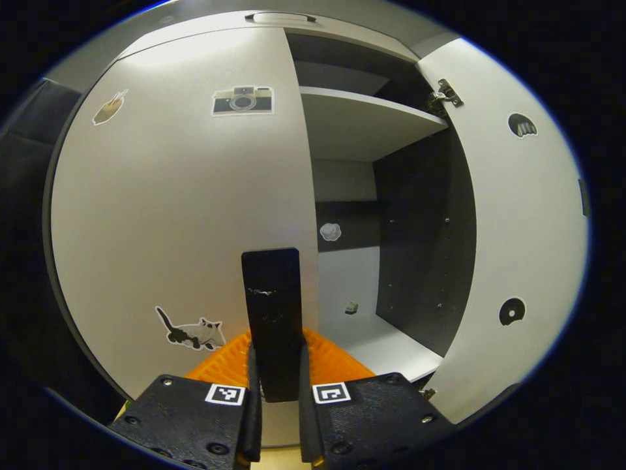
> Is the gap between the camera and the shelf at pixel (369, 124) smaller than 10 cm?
no
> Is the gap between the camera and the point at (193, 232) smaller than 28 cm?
yes
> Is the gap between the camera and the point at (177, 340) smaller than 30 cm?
yes
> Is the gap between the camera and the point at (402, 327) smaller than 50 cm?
yes
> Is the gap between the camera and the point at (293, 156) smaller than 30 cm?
yes
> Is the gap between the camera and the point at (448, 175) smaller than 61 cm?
yes
